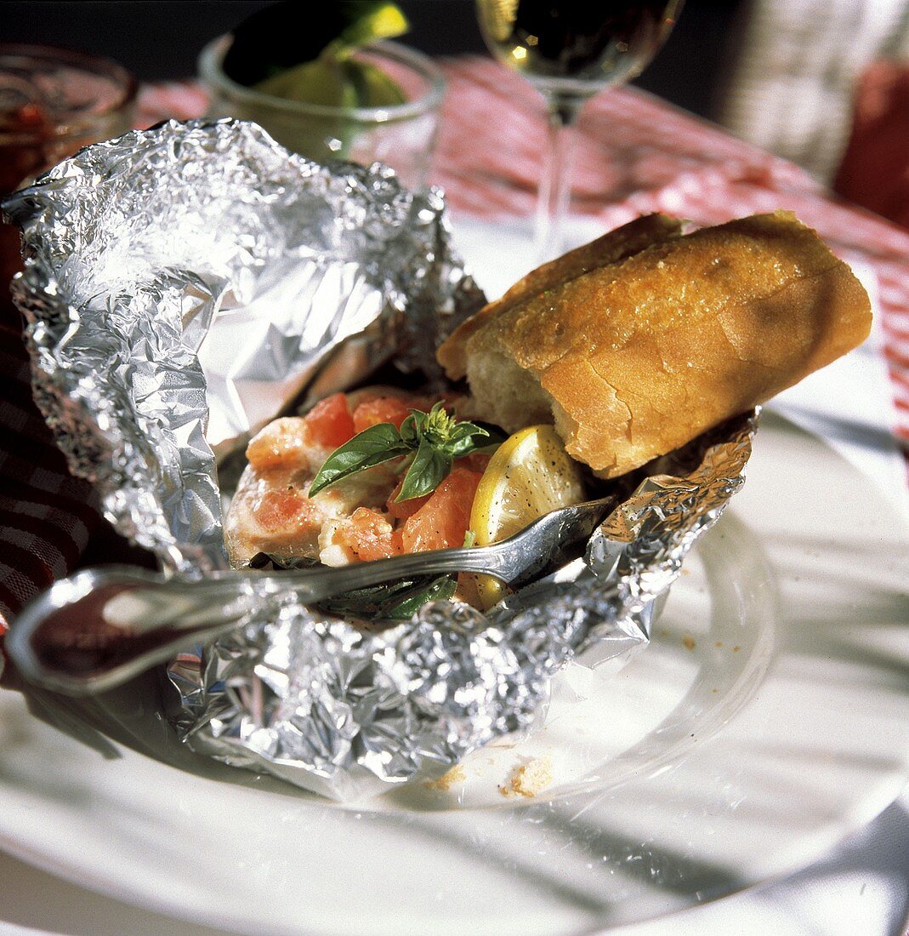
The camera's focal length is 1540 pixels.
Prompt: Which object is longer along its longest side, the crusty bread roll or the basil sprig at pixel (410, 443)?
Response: The crusty bread roll

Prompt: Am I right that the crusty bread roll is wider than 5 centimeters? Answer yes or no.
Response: Yes

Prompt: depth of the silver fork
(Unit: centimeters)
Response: ~34.5 centimeters

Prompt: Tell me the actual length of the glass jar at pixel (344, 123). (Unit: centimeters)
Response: ~9.3 centimeters

